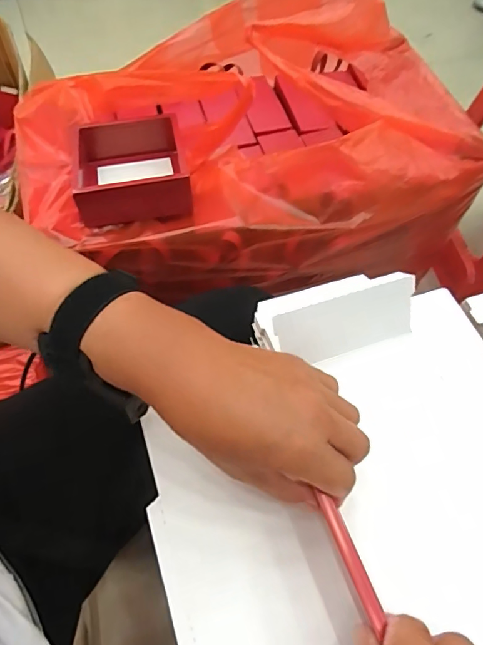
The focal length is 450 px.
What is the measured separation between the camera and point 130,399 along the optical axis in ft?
0.98

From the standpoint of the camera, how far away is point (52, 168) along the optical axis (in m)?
0.60

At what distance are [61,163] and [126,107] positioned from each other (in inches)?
4.47

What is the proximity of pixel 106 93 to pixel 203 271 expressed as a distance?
256 millimetres

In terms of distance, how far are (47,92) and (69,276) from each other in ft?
1.52

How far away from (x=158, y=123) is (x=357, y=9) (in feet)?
1.07

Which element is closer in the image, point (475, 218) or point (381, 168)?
point (381, 168)

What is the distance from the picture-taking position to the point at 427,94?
2.319 ft

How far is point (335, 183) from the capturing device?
51.2 centimetres

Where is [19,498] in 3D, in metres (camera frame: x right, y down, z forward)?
(-0.176, 0.139, 0.356)

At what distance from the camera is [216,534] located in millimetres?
302

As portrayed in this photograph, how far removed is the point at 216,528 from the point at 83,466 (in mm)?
138

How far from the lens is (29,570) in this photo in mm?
361

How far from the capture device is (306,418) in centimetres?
25.1

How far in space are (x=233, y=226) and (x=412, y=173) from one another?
0.738 feet

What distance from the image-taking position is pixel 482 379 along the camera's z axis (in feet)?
1.20

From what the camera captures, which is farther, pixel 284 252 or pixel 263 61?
pixel 263 61

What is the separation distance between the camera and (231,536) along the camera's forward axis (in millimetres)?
302

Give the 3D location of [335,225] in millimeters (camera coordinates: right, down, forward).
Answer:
(110, -114, 526)

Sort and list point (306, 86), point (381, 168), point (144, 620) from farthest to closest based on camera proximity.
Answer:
point (144, 620) > point (306, 86) > point (381, 168)

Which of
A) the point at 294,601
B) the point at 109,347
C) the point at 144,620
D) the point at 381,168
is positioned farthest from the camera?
the point at 144,620

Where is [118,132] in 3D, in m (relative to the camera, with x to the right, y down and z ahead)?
(-0.157, -0.242, 0.574)

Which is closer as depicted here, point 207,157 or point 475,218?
point 207,157
